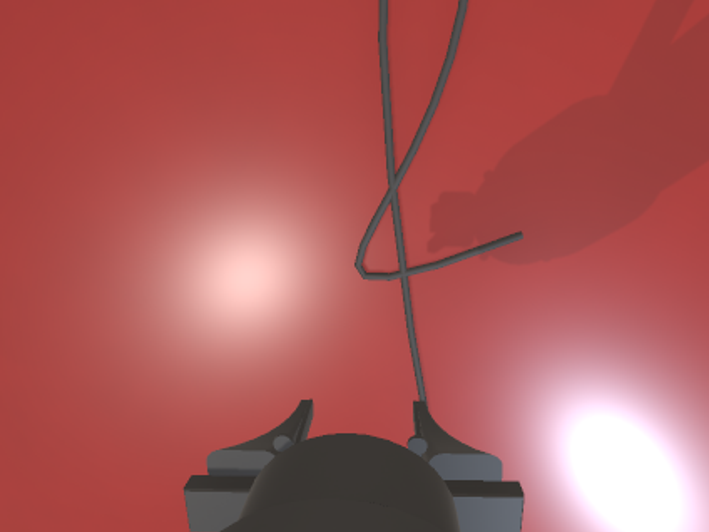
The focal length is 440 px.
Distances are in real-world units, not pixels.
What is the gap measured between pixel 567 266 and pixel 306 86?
18.2cm

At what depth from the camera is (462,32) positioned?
0.758 feet

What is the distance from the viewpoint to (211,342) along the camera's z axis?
0.297 meters

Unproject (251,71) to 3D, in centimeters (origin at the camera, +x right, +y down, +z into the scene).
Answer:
(-5.6, -10.7, 24.9)

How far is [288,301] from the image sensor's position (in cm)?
28.3

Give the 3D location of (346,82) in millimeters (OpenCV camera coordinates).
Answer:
(-4, -100, 244)

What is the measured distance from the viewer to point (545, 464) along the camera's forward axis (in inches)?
11.47

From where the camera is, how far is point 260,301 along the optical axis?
0.285 metres

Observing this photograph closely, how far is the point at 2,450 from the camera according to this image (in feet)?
1.125

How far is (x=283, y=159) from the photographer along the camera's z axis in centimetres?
26.0

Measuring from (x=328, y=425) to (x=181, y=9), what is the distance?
0.873 ft

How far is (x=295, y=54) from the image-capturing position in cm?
24.4

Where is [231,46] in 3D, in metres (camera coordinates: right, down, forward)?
(-0.067, -0.120, 0.247)

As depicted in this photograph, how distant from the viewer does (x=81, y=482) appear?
342 mm
